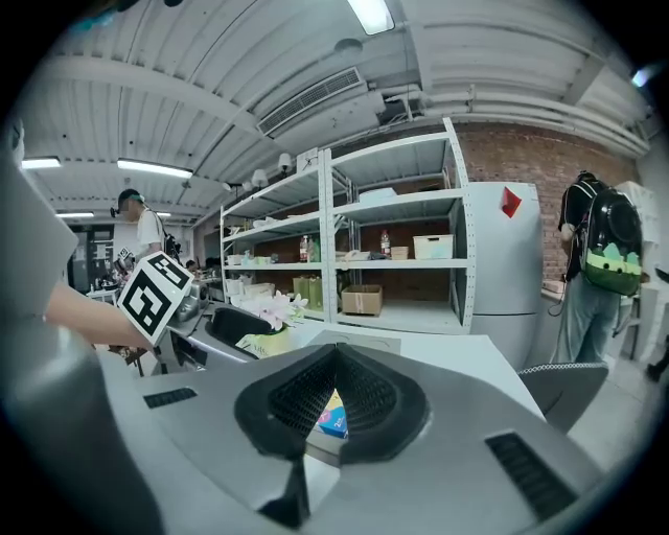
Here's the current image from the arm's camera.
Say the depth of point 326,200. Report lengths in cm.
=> 119.5
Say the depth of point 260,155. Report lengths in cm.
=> 220.6
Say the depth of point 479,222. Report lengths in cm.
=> 74.3
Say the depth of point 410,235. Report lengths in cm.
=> 146.9
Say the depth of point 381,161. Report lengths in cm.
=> 112.8
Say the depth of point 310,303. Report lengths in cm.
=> 137.7
